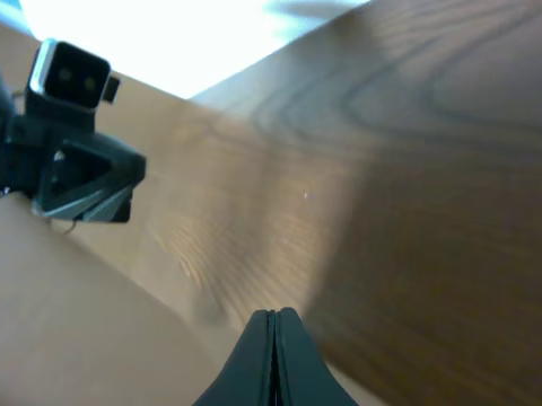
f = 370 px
Out of the spot at pixel (490, 206) and the spot at pixel (267, 364), closest to the camera is the spot at pixel (267, 364).
The spot at pixel (87, 204) has a depth from the camera of 235 mm.
Depth-wise, the spot at pixel (369, 365) exceeds the spot at pixel (440, 343) by 38 mm.
Along the optical axis, the spot at pixel (532, 26) is offset behind the spot at pixel (518, 338) by 31 mm.
